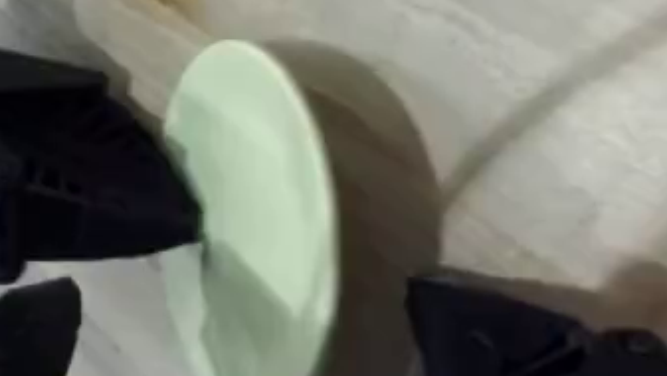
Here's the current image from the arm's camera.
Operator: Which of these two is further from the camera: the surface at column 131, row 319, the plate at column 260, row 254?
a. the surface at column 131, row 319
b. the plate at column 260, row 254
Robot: a. the surface at column 131, row 319
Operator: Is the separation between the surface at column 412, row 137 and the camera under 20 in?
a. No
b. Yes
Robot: b. Yes
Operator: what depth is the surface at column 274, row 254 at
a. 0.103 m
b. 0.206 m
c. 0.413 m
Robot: b. 0.206 m
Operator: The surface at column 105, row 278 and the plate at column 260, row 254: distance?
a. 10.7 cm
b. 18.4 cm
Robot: a. 10.7 cm
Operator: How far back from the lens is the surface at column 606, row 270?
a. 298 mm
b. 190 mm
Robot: b. 190 mm
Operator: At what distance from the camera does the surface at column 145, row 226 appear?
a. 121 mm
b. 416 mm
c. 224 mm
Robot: c. 224 mm
